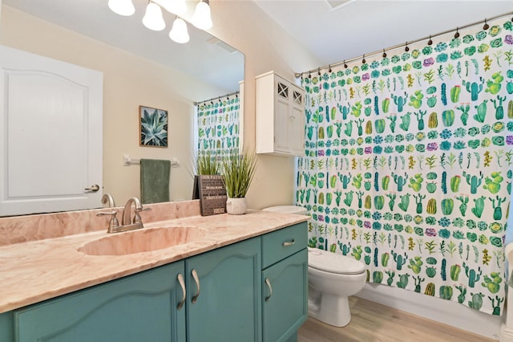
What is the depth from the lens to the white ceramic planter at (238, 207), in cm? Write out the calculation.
Edges: (226, 206), (247, 206)
Actual size across the view ≈ 13.6 cm
Size in the image = 247 - 226 = 21 px
Focal length ≈ 240 px
Distance from the camera = focal length × actual size / size in the image = 240 × 13.6 / 21 = 155.4 cm
